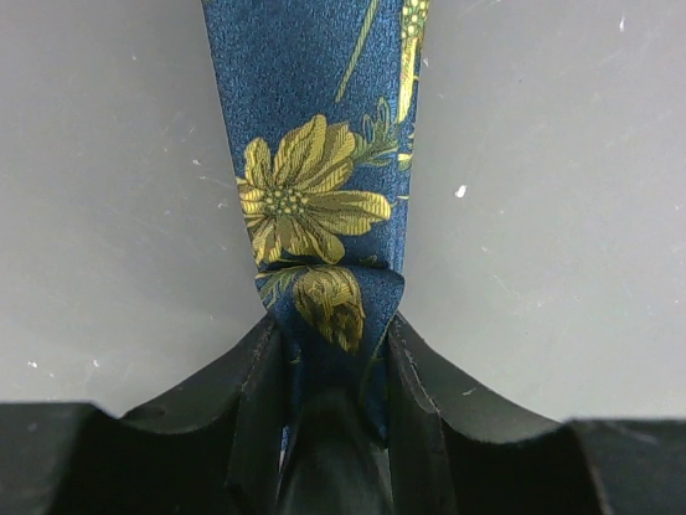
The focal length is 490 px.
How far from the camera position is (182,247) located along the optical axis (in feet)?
0.440

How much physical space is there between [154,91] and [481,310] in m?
0.111

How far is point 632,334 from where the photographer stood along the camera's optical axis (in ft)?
0.528

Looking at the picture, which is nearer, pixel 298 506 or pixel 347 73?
pixel 347 73

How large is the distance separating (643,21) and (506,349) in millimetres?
103

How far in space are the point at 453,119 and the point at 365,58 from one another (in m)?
0.032

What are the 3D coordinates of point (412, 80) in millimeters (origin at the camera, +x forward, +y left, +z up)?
(95, -14, 35)

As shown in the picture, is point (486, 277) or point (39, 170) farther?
point (486, 277)

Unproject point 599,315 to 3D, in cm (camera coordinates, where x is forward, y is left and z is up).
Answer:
(15.5, -8.2, -1.9)

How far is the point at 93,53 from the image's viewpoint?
0.101m

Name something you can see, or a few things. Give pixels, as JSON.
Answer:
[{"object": "tie", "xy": [307, 195]}]

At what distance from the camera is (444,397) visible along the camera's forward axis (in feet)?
0.263

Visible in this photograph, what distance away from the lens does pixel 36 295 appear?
0.477ft

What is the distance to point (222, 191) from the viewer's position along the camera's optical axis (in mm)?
123

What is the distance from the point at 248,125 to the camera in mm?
97

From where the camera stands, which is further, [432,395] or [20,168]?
[20,168]

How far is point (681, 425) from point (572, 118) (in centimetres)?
9.5

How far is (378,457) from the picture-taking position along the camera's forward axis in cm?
12.3
